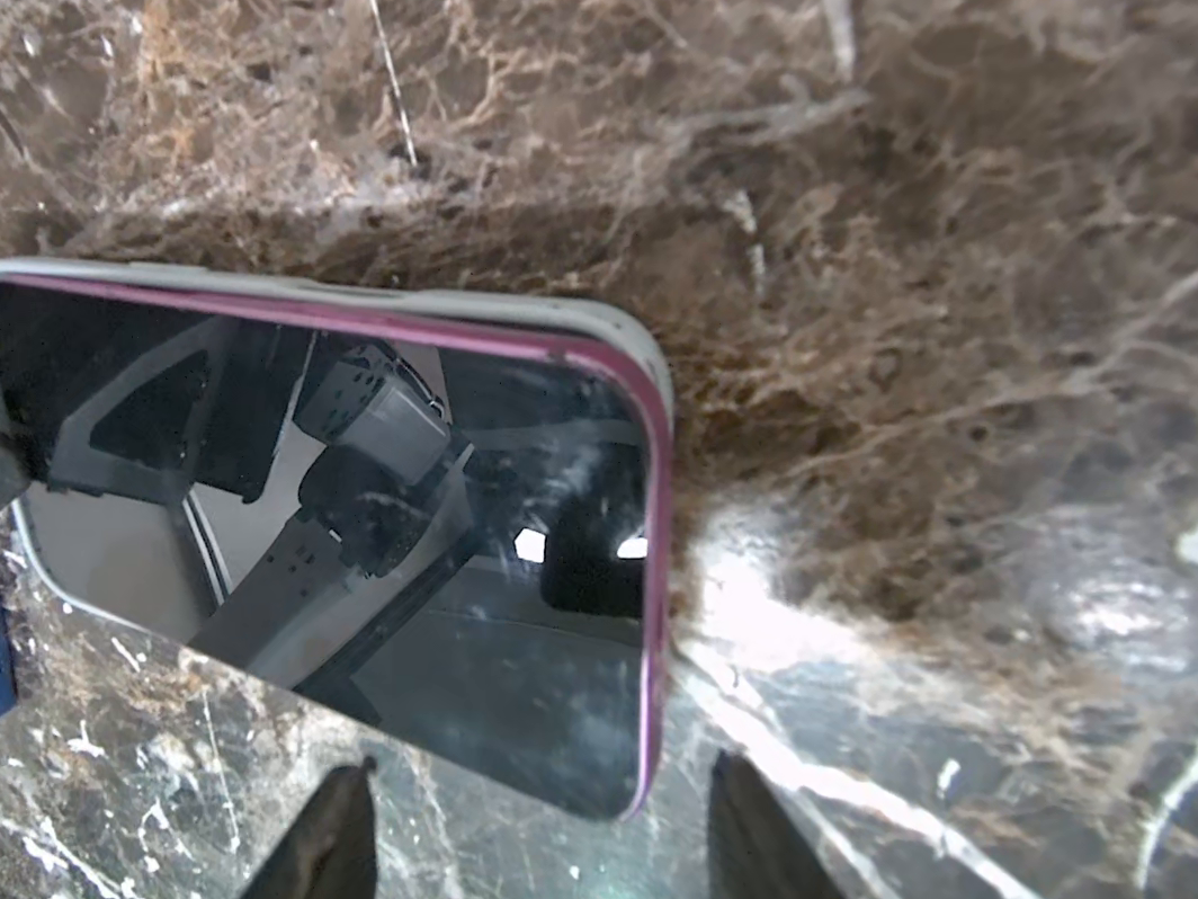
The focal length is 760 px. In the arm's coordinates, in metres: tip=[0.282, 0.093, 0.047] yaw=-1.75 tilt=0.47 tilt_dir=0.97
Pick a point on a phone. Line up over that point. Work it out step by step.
Phone: at (349, 487)
Going straight down, the gripper lands at: (598, 682)
Offset right in the image ≈ -0.045 m
Offset up in the image ≈ 0.022 m
Image right, in the arm's axes = (cos(yaw), sin(yaw)) = (cos(-1.75), sin(-1.75)) = (-0.178, -0.984)
Image up, in the arm's axes = (-sin(yaw), cos(yaw)) = (0.984, -0.178)
Move = offset right × image right + offset up × image up = -0.045 × (-0.178, -0.984) + 0.022 × (0.984, -0.178) = (0.030, 0.040) m
Target = tip + move = (0.282, 0.093) + (0.030, 0.040) = (0.312, 0.133) m
Distance to move = √(0.030² + 0.040²) = 0.050 m
Lined up before moving (within 0.02 m)? 0.050 ≥ 0.02, so no
